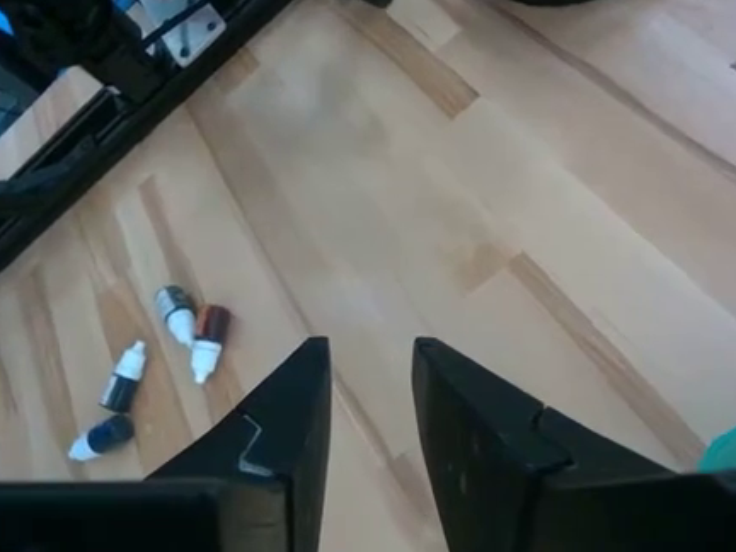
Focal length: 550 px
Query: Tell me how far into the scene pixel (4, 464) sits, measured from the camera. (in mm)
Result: About 396 millimeters
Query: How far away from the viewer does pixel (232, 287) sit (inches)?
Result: About 14.4 inches
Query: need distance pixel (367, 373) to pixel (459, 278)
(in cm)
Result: About 7.2 centimeters
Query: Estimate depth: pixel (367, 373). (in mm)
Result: About 303 millimeters
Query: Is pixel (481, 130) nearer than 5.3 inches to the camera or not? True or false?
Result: False
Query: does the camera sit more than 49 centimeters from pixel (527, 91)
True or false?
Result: False
